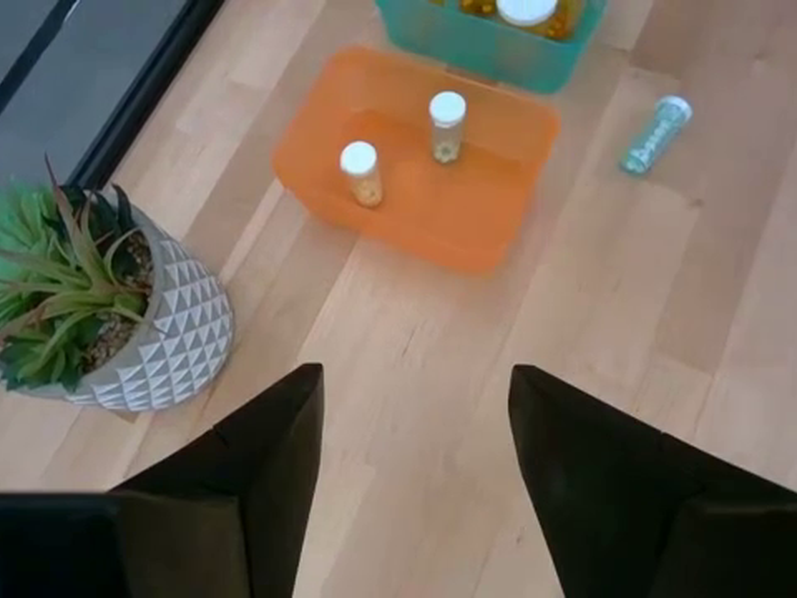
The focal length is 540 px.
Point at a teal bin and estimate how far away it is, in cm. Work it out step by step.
Pixel: (530, 60)
Edges: (400, 46), (585, 46)
Span in pixels = 585 - 400 = 185 px
Physical span ≈ 16.2 cm
Depth = focal length × physical span / span in pixels = 540 × 16.2 / 185 = 47.3 cm
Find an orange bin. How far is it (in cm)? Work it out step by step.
Pixel: (449, 216)
Edges: (379, 237), (443, 70)
Span in pixels = √((443 - 379)² + (237 - 70)²) = 179 px
Physical span ≈ 13.4 cm
Depth = focal length × physical span / span in pixels = 540 × 13.4 / 179 = 40.4 cm
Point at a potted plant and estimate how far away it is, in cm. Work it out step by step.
Pixel: (87, 304)
Edges: (2, 380), (151, 221)
Span in pixels = √((151 - 2)² + (380 - 221)²) = 218 px
Physical span ≈ 12.3 cm
Depth = focal length × physical span / span in pixels = 540 × 12.3 / 218 = 30.5 cm
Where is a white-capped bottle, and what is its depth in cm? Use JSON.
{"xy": [449, 102], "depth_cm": 39.7}
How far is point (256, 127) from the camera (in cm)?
49.0
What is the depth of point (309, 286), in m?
0.438
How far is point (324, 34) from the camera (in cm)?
51.2
